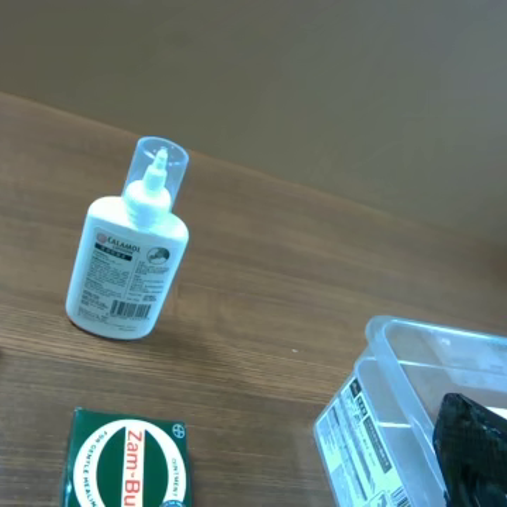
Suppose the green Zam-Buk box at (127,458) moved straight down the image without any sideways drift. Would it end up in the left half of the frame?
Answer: yes
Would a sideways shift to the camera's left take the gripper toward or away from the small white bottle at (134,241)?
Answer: toward
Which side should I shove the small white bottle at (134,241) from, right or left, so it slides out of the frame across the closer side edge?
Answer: right
